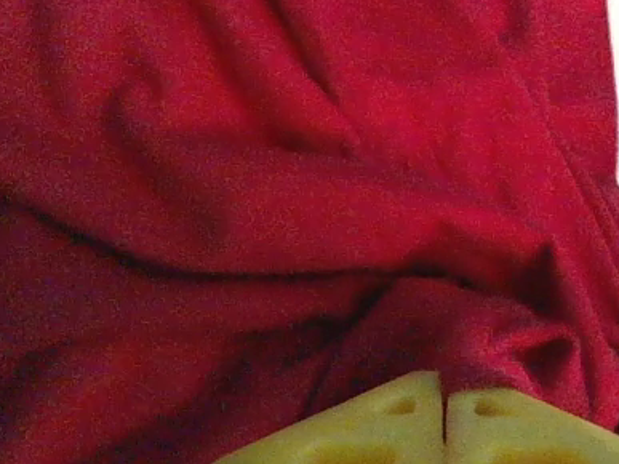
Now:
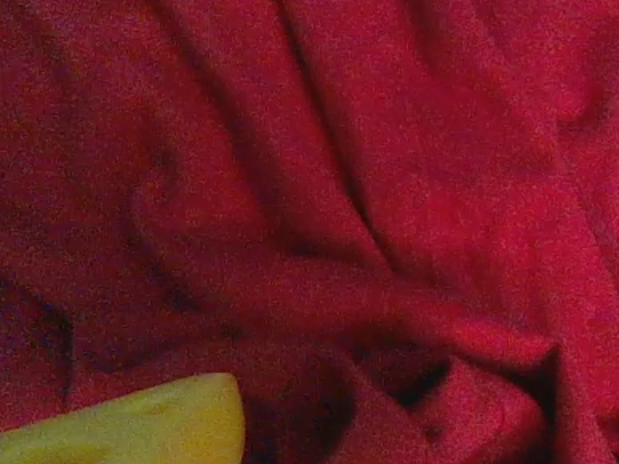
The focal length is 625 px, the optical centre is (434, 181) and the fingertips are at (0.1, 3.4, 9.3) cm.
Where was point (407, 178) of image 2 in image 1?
[372, 80]
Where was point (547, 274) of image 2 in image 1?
[512, 165]
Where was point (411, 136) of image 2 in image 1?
[370, 42]
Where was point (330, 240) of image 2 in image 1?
[316, 137]
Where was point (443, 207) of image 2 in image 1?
[409, 106]
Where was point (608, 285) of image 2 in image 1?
[567, 173]
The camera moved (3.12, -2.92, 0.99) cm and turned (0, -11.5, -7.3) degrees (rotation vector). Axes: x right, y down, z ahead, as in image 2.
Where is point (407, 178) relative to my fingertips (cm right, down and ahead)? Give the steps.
Match in image 1: (372, 80)
Lens distortion: small
With the camera's turn undone = (372, 80) rotated by (0, 11.5, 7.3) degrees = (511, 81)
Shift in x = 511 - 407 = 104 px
Pixels from centre = 511 - 434 = 77 px
Depth = (focal length * move right - pixels from centre * move ahead) / shift = (625 * 3.12 - 77 * 0.99) / 104 = (1950 - 76.23) / 104 = 1873.77 / 104 = 18.0 cm
Right of the camera = (x - centre x) * depth / focal length = (407 - 434) * 18.0 / 625 = -0.8 cm
Down from the camera = (y - centre y) * depth / focal length = (178 - 181) * 18.0 / 625 = -0.1 cm
From the fingertips = (right, down, depth) - fingertips = (-0.8, -0.1, 18.0) - (0.1, 3.4, 9.3) = (-0.9, -3.5, 8.7) cm
Between the fingers? no
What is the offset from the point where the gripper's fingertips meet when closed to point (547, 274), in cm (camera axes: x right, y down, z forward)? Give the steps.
Match in image 1: (512, 165)
Lens distortion: small
With the camera's turn undone = (512, 165) rotated by (0, 11.5, 7.3) degrees = (646, 183)
Shift in x = 646 - 547 = 99 px
Pixels from centre = 646 - 434 = 212 px
Depth = (focal length * move right - pixels from centre * move ahead) / shift = (625 * 3.12 - 212 * 0.99) / 99 = (1950 - 209.88) / 99 = 1740.12 / 99 = 17.6 cm
Right of the camera = (x - centre x) * depth / focal length = (547 - 434) * 17.6 / 625 = 3.2 cm
Down from the camera = (y - centre y) * depth / focal length = (274 - 181) * 17.6 / 625 = 2.6 cm
From the fingertips = (right, down, depth) - fingertips = (3.2, 2.6, 17.6) - (0.1, 3.4, 9.3) = (3.1, -0.8, 8.3) cm
Between the fingers? no
